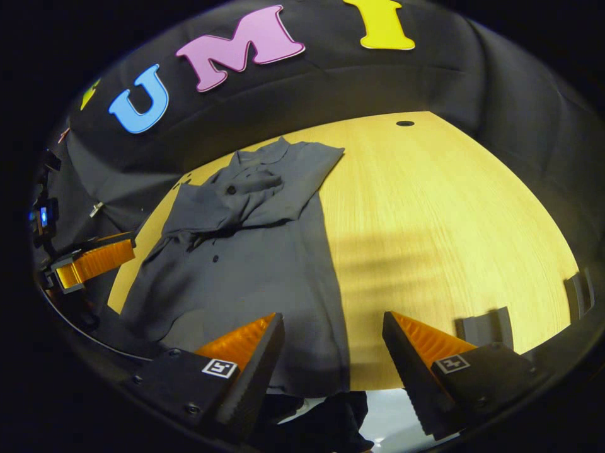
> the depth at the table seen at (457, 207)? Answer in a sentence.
By my estimate, the table seen at (457, 207) is 8.9 inches from the camera.
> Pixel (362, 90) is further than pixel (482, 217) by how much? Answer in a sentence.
The difference in camera distance, pixel (362, 90) minus pixel (482, 217), is 10.8 inches.
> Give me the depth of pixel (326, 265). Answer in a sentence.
From the lens, pixel (326, 265) is about 9.7 inches away.
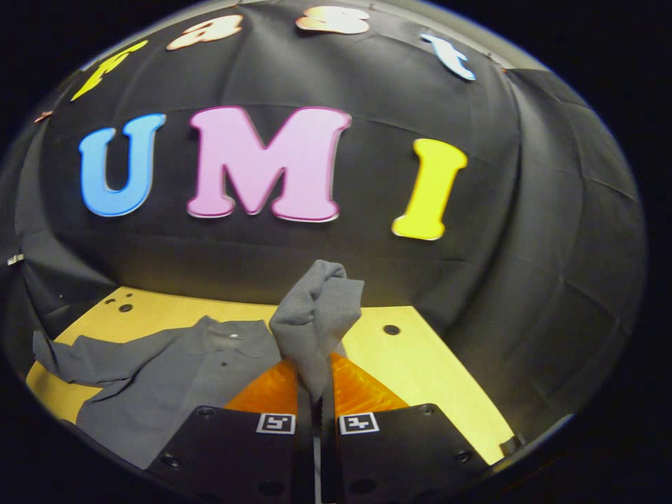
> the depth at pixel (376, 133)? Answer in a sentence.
By my estimate, pixel (376, 133) is 17.4 inches from the camera.
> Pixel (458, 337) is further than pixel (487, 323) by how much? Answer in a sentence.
The difference in camera distance, pixel (458, 337) minus pixel (487, 323), is 3.6 inches.
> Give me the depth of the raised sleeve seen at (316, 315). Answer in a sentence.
From the lens, the raised sleeve seen at (316, 315) is about 4.8 inches away.
